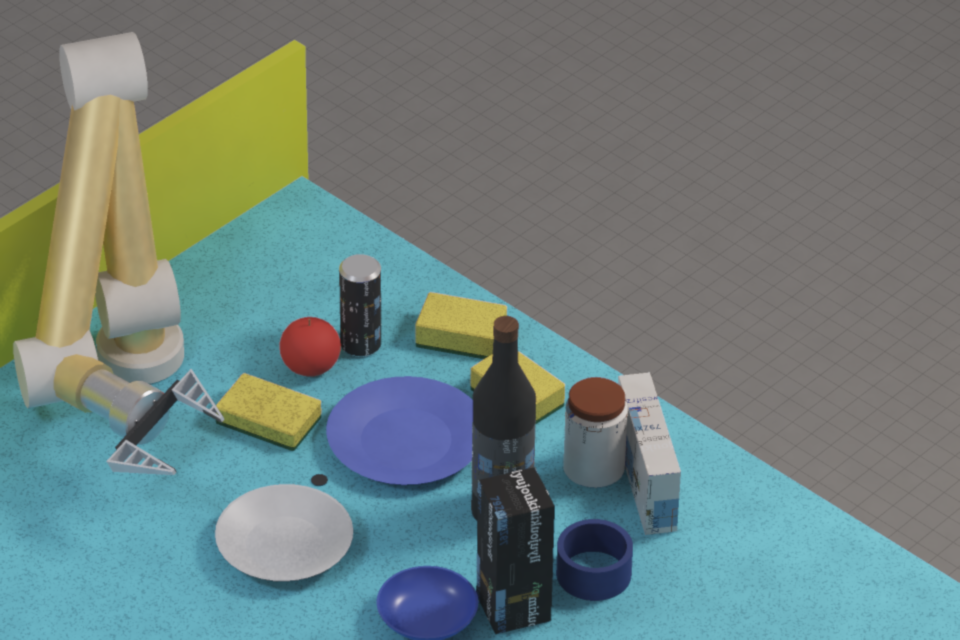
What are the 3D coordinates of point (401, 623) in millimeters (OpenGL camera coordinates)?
(-93, -359, -4460)

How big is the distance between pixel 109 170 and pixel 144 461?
0.378 metres

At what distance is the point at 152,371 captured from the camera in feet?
15.626

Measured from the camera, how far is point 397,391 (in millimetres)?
4755

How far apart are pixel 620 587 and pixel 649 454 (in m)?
0.168

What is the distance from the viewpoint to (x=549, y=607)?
445.4 centimetres

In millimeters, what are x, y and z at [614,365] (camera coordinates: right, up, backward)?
(216, -73, -6046)

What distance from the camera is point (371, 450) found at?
15.373 ft

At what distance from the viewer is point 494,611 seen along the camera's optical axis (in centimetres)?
443.3

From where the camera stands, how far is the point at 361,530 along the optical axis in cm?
458.4

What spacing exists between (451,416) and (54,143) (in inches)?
75.32

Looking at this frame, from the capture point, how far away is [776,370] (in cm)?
604.1

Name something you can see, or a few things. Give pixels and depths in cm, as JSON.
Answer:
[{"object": "bowl", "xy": [427, 602], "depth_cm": 448.7}, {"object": "box", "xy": [515, 550], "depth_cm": 437.2}]

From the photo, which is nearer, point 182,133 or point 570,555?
point 570,555

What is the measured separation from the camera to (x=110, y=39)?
4637 mm

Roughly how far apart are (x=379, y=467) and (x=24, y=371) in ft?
1.482

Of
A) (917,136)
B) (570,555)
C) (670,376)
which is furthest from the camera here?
(917,136)
